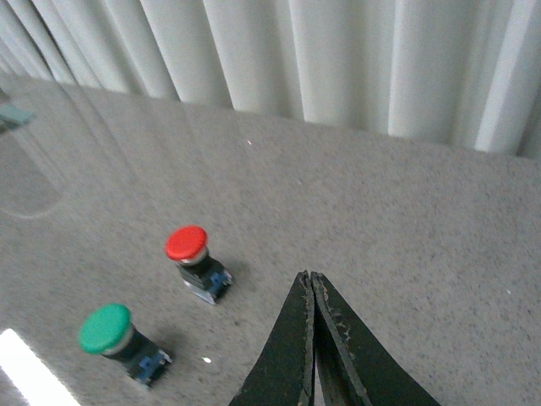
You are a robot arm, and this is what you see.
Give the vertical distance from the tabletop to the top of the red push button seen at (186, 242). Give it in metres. about 0.080 m
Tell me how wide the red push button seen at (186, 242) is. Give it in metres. about 0.036 m
